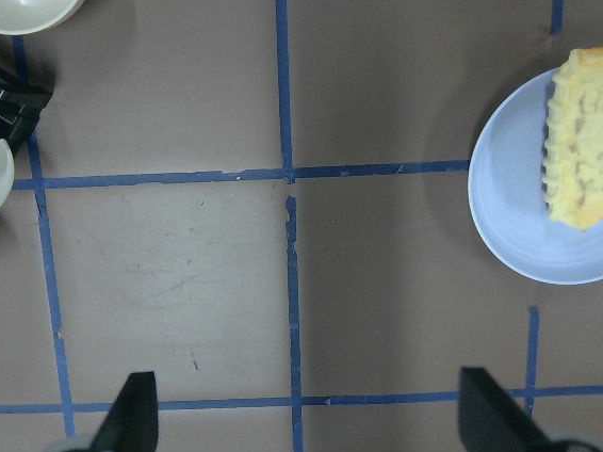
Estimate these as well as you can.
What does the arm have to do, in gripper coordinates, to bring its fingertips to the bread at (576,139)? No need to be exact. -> 10 inches right / 3 inches up / 11 inches forward
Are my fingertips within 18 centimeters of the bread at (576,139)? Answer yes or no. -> no
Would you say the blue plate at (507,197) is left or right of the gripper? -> right
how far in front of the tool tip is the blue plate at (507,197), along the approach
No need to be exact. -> 12 inches
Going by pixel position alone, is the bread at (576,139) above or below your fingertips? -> above
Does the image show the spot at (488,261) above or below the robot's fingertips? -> above
